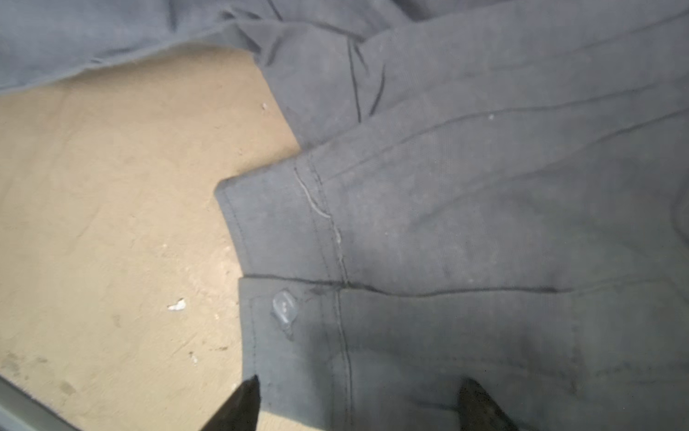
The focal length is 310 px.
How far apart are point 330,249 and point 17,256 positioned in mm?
170

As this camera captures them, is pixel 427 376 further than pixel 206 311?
No

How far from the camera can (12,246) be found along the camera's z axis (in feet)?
0.555

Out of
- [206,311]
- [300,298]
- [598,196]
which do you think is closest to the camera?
[598,196]

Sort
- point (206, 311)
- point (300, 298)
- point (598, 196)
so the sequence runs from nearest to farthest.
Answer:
1. point (598, 196)
2. point (300, 298)
3. point (206, 311)

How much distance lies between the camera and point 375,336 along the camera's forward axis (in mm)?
114

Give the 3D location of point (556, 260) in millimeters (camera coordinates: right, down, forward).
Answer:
(72, 14, 101)

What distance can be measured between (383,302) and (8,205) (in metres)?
0.198

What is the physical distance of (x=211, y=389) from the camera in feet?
0.481

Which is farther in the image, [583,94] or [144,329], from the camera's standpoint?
[144,329]

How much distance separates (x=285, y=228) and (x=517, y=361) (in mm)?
97

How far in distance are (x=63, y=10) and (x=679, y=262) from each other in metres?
0.240

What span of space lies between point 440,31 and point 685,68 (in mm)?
77

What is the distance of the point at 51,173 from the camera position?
0.162 metres

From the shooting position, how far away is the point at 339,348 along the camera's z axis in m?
0.119

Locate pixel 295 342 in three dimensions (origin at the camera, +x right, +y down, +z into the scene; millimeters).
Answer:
(-20, 49, 127)

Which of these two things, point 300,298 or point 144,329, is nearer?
point 300,298

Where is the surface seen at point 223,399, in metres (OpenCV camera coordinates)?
(-0.056, 0.080, 0.145)

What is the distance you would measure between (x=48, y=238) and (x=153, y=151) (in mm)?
73

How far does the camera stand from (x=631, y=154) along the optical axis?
98mm

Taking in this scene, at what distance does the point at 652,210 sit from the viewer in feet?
0.316

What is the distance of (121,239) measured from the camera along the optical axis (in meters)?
0.155

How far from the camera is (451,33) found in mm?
107
